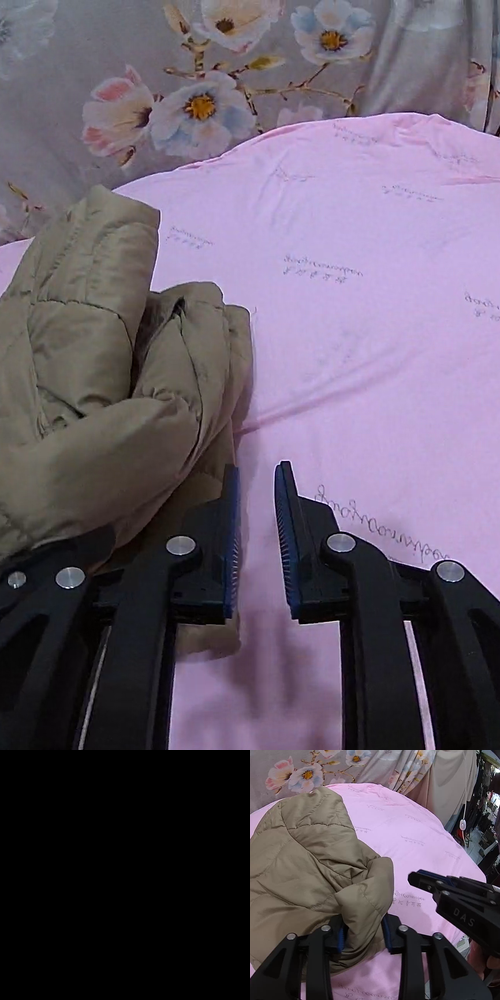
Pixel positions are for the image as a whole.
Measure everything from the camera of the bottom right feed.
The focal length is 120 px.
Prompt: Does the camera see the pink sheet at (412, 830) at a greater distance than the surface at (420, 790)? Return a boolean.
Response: False

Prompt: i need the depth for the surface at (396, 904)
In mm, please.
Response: 260 mm.

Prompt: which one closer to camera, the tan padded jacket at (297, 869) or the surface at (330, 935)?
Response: The surface at (330, 935).

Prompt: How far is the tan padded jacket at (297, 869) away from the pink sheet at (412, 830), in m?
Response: 0.468 m.

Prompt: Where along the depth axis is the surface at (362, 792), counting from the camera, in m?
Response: 0.632 m.

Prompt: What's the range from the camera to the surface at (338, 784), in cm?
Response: 57.4 cm.

